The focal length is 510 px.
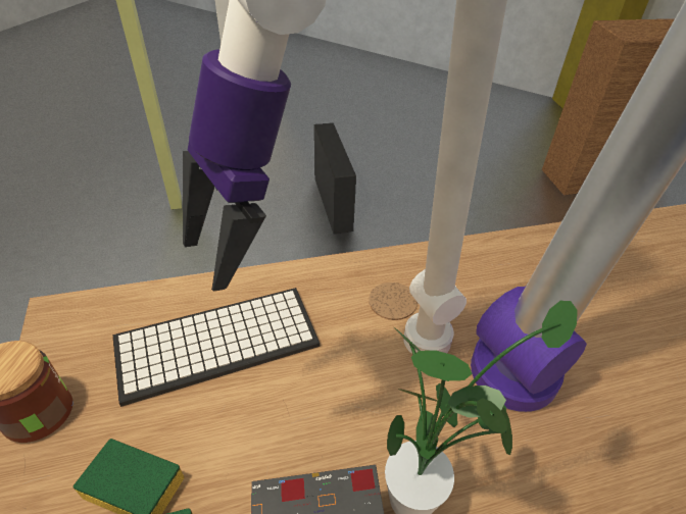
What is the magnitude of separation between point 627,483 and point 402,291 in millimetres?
459

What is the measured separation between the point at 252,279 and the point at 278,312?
0.105 metres

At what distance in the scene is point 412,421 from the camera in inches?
29.81

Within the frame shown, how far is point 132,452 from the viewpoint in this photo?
0.684 meters

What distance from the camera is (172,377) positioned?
78.7 centimetres

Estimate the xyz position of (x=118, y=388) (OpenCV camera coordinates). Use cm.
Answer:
(-32.4, 19.1, 77.7)

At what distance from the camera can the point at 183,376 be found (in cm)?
79.0

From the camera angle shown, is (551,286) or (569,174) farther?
(569,174)

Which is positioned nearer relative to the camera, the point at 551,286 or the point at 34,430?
the point at 551,286

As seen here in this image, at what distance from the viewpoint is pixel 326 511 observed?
1.904ft

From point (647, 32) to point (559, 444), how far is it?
6.865 feet

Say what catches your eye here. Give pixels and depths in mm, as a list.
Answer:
- jar [18, 391]: 664 mm
- sponge [129, 480]: 658 mm
- keyboard [210, 345]: 831 mm
- coaster [392, 301]: 921 mm

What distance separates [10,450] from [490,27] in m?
0.789

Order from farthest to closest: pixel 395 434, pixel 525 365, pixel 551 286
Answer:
pixel 525 365
pixel 551 286
pixel 395 434

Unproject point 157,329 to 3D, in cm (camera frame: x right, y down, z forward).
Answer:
(-29.6, 11.8, 85.4)

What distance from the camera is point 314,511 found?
1.904 feet

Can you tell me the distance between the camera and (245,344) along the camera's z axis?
83.3 centimetres

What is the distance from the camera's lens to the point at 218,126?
409 mm
